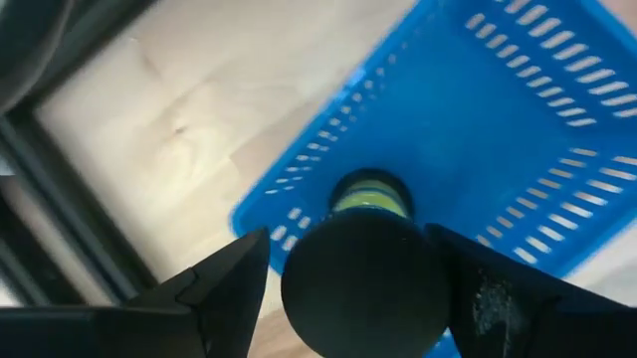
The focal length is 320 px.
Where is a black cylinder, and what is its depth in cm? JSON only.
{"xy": [363, 276], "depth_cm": 7.9}
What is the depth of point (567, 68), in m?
0.138
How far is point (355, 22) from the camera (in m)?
0.171
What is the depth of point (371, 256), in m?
0.079
